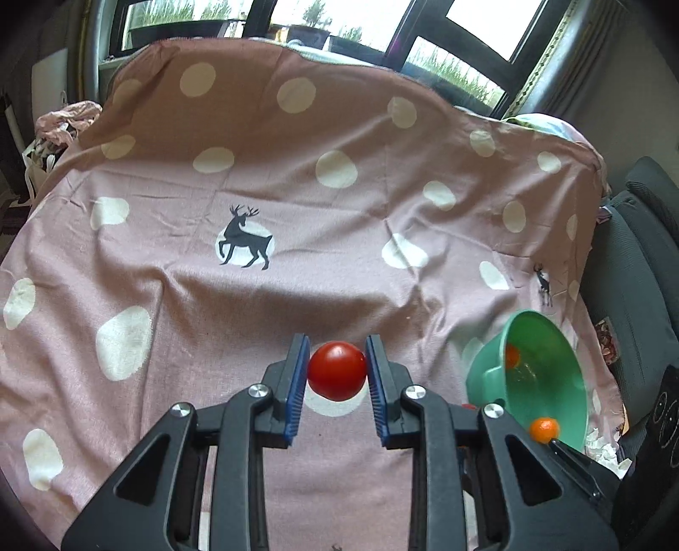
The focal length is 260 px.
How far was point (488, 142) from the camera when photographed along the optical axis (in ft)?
1.49

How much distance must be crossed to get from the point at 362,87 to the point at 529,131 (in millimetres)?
440

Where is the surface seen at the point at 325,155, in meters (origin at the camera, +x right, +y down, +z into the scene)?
(-0.024, -0.192, 0.380)

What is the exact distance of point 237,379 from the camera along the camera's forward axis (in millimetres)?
195

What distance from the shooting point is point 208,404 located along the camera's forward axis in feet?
0.57

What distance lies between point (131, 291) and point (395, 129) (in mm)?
472

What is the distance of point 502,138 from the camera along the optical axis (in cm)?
45.8

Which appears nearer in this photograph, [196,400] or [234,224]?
[196,400]

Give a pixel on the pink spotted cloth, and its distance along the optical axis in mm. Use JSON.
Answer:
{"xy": [255, 190], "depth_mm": 334}

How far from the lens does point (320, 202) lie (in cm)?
35.8

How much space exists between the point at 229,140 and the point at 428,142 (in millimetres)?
372

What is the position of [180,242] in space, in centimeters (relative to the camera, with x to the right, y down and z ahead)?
(-17.9, -3.9, 25.0)

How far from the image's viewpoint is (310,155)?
0.38m

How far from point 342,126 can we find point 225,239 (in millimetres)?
284

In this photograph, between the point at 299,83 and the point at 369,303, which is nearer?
the point at 369,303

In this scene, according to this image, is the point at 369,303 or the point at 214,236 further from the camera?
the point at 214,236

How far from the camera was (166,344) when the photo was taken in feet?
0.57

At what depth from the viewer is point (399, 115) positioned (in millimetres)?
416

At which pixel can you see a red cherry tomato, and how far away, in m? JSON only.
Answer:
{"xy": [336, 371], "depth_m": 0.114}
